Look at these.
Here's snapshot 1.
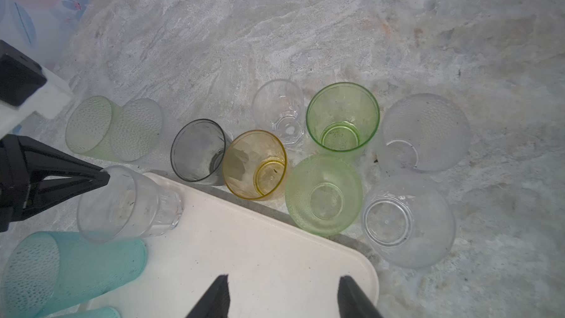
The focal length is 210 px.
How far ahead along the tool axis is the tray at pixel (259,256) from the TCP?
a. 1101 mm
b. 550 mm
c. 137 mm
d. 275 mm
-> c
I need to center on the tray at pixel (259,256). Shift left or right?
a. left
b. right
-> a
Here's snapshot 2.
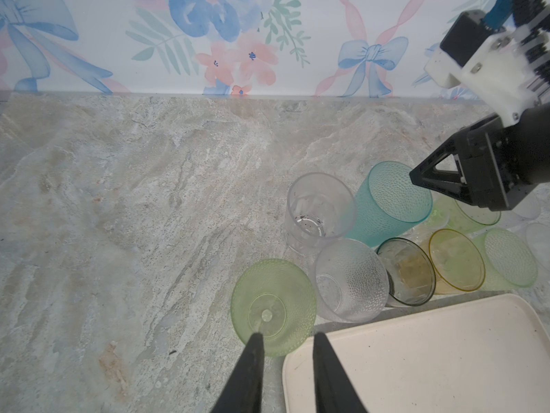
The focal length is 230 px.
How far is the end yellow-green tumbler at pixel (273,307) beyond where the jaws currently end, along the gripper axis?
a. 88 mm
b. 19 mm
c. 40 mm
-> a
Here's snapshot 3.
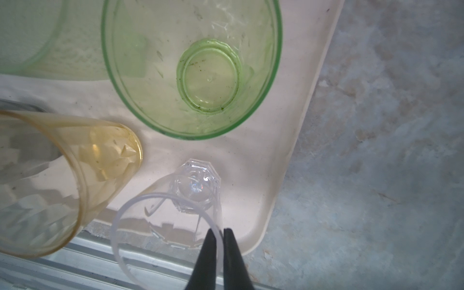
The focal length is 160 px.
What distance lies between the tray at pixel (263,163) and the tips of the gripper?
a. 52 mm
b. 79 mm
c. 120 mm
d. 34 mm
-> b
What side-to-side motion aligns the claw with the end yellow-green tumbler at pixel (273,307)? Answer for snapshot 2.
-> 14 mm left
